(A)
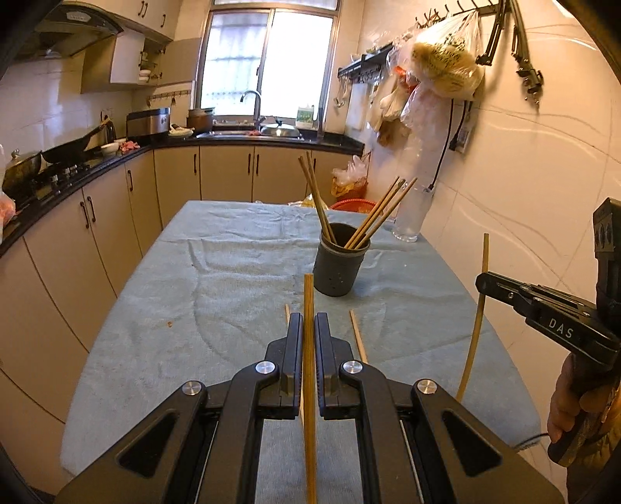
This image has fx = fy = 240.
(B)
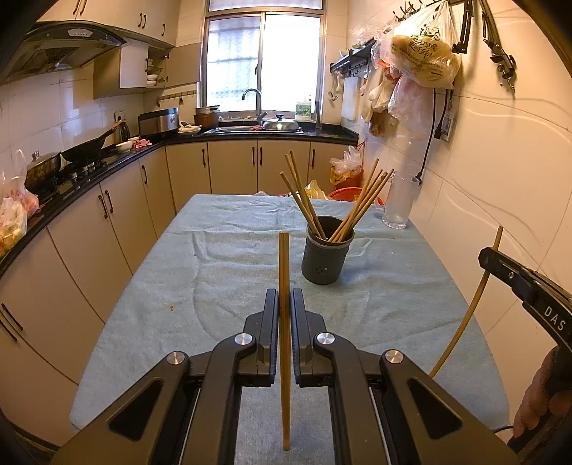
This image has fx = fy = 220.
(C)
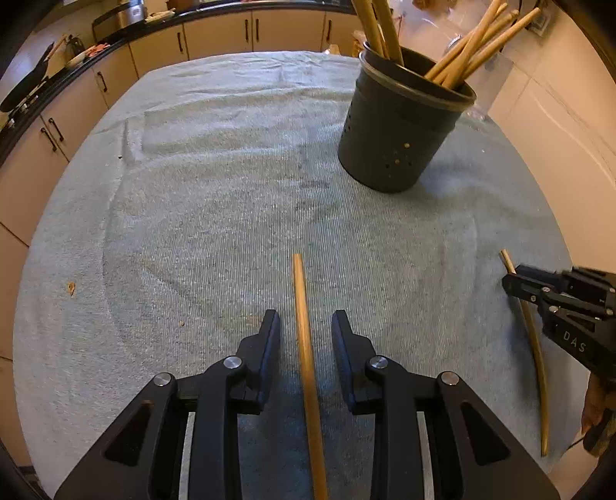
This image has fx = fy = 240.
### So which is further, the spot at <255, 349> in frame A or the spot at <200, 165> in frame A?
The spot at <200, 165> in frame A.

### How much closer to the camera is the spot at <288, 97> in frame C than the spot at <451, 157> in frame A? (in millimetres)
429 mm.

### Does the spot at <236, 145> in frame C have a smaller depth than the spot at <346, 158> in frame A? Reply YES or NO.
YES.

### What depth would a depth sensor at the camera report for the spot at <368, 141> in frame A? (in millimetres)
About 1355 mm.

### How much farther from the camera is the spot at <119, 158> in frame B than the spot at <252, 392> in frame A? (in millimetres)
922 mm.

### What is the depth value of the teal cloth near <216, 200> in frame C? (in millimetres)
About 158 mm.

